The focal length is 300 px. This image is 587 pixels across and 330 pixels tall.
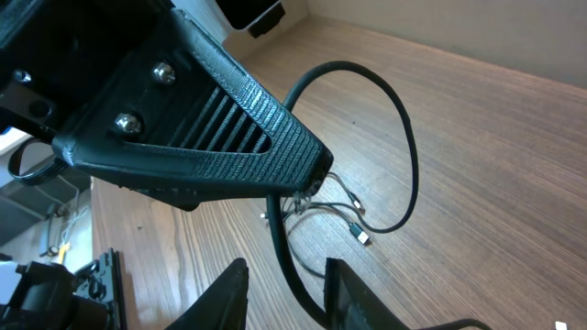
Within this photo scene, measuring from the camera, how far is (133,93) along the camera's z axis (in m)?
0.10

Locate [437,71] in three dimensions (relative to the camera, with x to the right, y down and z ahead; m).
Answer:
(0.274, -0.172, 0.549)

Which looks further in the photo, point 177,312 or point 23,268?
point 177,312

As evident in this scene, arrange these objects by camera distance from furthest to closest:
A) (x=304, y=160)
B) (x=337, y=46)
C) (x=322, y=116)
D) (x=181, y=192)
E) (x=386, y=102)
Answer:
(x=337, y=46)
(x=322, y=116)
(x=386, y=102)
(x=181, y=192)
(x=304, y=160)

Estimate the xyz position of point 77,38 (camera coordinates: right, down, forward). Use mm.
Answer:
(-71, -42, 98)

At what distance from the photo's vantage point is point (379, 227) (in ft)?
1.31

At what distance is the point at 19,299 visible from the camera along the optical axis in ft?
1.09

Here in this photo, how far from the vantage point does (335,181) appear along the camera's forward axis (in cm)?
47.7

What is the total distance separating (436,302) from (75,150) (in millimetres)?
356

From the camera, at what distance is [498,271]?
1.040 ft

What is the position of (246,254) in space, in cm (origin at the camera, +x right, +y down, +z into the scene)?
(-6.7, 13.7, 45.0)

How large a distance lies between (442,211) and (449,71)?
29.3 cm

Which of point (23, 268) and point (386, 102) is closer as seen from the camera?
point (23, 268)

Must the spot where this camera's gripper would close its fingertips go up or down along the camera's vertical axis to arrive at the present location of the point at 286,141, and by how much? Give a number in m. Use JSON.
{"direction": "up", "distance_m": 0.042}

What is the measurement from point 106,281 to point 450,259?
0.52m

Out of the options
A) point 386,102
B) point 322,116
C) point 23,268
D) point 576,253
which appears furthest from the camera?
point 322,116

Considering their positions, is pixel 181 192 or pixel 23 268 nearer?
pixel 181 192

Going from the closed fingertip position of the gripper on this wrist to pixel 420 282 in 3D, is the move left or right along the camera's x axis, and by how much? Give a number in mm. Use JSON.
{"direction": "right", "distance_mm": 149}

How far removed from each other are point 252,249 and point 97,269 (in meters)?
0.30

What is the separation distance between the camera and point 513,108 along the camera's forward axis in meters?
0.44

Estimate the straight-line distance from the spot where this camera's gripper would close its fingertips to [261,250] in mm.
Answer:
363

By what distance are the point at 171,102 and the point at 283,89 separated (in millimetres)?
626

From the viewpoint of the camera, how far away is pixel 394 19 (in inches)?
25.78

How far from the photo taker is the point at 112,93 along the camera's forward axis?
0.10 m

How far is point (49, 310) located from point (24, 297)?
0.097 ft

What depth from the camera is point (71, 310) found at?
0.39 m

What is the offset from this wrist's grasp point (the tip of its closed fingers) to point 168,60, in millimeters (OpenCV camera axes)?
(-42, -71, 7)
